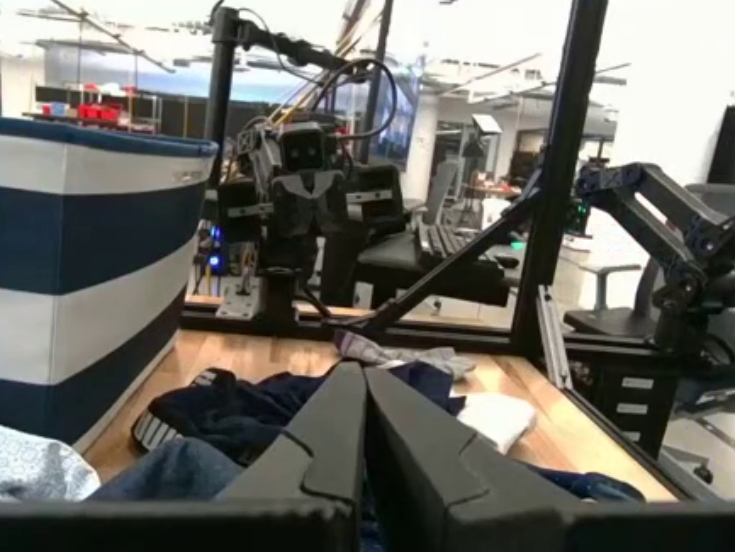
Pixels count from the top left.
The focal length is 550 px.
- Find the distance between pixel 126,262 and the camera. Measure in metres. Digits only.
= 0.425
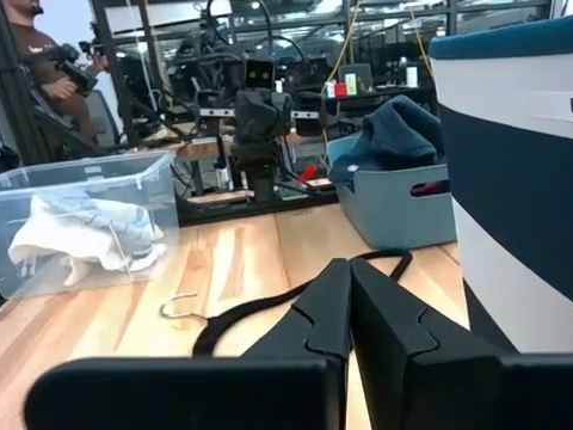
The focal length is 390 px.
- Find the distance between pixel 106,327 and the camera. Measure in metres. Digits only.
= 0.453
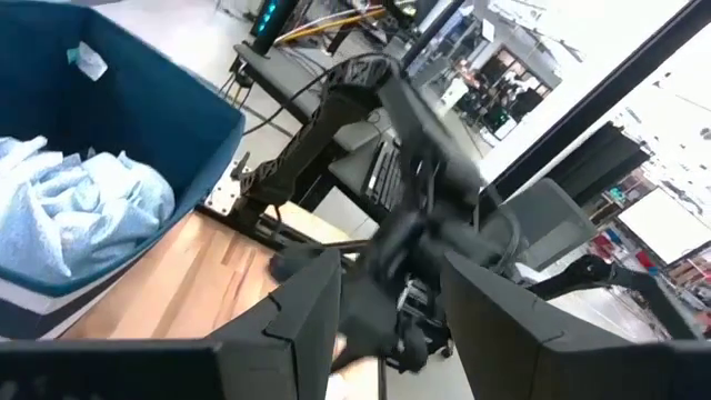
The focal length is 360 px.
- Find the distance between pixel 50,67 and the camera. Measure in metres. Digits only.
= 0.494
